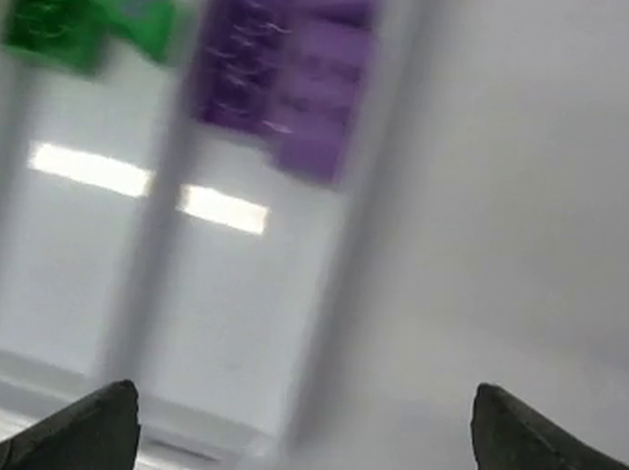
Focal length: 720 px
### Estimate how far the white tray at [279, 449] sits to the left or right of the gripper tips. Answer in a sentence.
My estimate is 1.6 cm left.

### What's the approach-axis offset to the white tray at [279, 449] from the fingertips? Answer in a sentence.
I'd say 7.4 cm.

